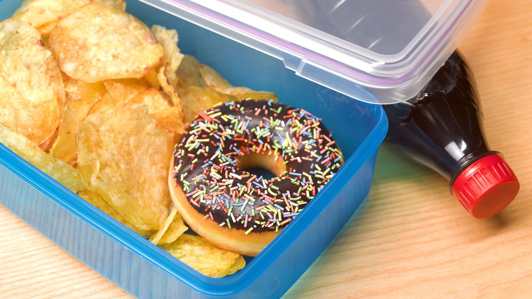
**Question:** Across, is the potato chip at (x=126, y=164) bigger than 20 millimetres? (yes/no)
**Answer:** Yes.

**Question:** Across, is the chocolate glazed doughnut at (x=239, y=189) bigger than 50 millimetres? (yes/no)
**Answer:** Yes.

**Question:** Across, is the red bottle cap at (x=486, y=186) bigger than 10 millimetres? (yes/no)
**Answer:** Yes.

